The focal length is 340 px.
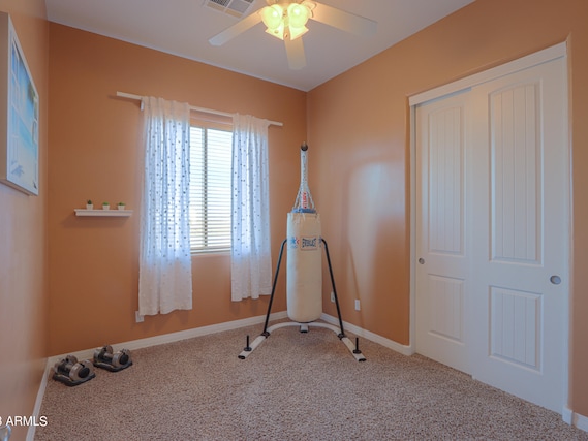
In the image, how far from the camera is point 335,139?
3.89 meters

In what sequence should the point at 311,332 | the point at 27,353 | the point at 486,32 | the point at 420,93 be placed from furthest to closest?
the point at 311,332, the point at 420,93, the point at 486,32, the point at 27,353

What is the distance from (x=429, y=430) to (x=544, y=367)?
0.91 metres

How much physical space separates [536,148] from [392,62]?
5.11 feet

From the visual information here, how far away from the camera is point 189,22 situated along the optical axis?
2831 mm

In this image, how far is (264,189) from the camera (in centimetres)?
385

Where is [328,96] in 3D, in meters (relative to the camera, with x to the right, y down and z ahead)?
(0.41, -1.46, 3.99)

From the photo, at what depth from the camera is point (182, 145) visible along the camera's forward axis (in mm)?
3362

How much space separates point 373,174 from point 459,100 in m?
1.00

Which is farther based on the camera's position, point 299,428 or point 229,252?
point 229,252

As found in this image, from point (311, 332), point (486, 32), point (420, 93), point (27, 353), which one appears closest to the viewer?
point (27, 353)

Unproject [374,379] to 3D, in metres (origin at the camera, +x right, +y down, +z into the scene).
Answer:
(0.63, 1.23, 2.61)

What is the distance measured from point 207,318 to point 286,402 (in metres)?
1.58

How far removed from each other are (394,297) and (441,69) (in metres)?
2.04

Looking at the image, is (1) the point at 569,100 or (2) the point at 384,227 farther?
(2) the point at 384,227

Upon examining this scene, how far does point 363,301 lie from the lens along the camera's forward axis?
356cm

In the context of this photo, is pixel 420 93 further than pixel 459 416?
Yes

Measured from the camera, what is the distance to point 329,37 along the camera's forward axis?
3039 mm

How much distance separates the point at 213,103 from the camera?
3615mm

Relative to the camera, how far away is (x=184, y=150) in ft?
11.1

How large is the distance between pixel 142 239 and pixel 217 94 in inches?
66.6

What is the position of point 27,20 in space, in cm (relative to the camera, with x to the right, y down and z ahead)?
(-143, -107, 186)

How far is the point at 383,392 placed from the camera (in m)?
2.41
